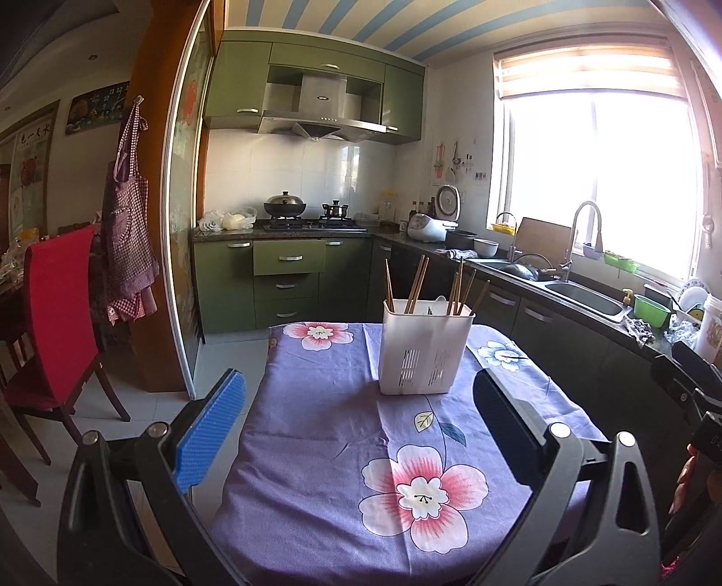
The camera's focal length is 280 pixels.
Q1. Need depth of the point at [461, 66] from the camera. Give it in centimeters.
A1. about 157.5 cm

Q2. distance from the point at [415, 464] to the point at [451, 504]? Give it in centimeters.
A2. about 8.0 cm

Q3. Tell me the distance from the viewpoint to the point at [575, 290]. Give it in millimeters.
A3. about 1028 mm

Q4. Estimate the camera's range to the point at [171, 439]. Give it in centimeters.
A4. about 6.3 cm

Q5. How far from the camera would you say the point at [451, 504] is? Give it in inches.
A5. about 9.8 in

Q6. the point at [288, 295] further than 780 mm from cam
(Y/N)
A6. Y

